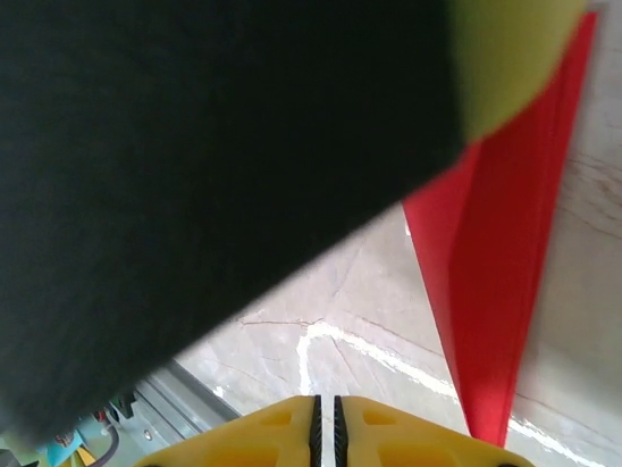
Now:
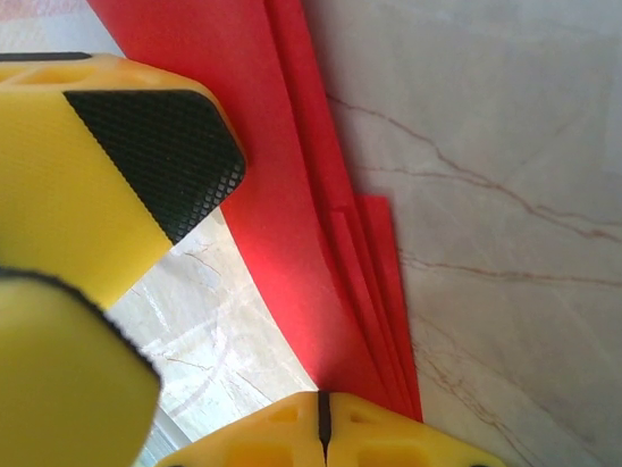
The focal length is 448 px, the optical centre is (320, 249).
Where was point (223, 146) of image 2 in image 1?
moved
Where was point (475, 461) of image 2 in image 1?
on the gripper
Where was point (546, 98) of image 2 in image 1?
out of view
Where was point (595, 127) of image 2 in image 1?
out of view
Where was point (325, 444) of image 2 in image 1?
on the gripper
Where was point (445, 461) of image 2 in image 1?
on the gripper
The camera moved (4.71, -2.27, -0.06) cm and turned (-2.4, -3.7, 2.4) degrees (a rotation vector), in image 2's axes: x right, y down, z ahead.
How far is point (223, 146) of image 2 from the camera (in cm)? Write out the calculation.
In image 1: it moved, so can't triangulate
Depth by eye ~ 6.7 cm
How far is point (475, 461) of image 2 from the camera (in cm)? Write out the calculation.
In image 1: it moves with the camera, so can't triangulate
Depth by eye ~ 6.3 cm
